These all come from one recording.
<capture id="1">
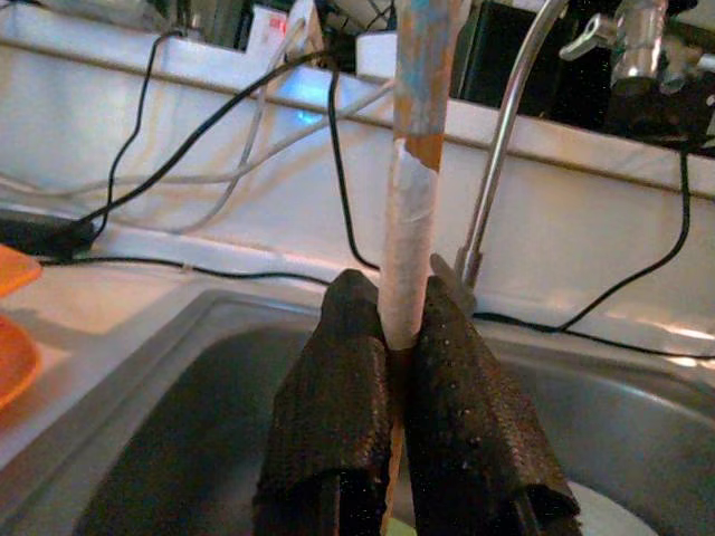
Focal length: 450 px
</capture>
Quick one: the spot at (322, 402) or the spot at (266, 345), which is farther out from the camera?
spot at (266, 345)
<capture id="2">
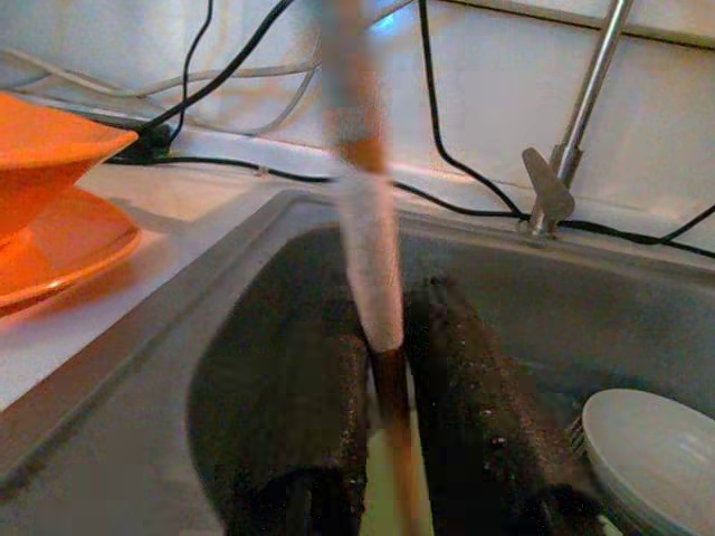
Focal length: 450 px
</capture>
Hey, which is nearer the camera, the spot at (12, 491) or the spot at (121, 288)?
spot at (12, 491)
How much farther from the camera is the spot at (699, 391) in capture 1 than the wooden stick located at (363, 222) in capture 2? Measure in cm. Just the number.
38.3
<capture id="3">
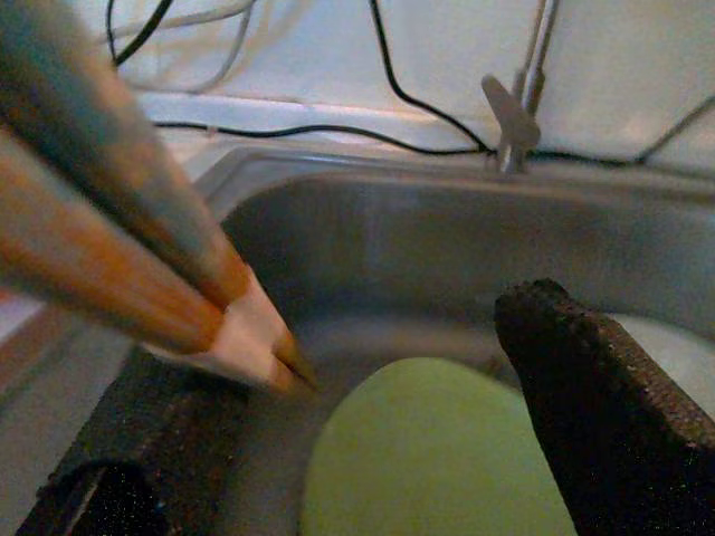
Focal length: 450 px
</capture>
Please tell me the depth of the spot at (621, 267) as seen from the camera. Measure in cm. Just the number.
41.6
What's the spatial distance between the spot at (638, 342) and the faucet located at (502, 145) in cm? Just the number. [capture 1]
31.6
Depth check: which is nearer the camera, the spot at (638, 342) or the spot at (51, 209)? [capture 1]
spot at (51, 209)
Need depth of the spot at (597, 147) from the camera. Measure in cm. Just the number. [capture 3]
46.4
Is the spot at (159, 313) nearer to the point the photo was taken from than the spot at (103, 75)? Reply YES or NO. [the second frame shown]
YES.
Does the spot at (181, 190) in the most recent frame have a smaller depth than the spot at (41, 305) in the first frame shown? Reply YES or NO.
YES.
